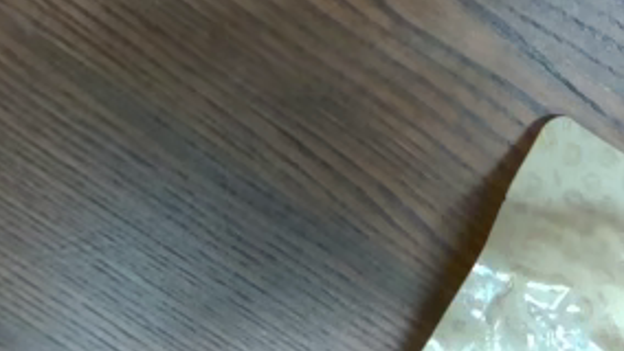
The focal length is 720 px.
What's the range from the camera to the spot at (18, 262) in m?
0.219
What's the range from the camera to the spot at (192, 224) in m?
0.210
Work out how far the spot at (209, 216) is from the camera's viewpoint. Give it in m.
0.209
depth from camera for the spot at (194, 325)
Give it in m.
0.219
From where this photo was taken, how far away is the spot at (12, 150) in m?
0.209
Estimate the camera's range to the spot at (605, 244). Give it in m.
0.189
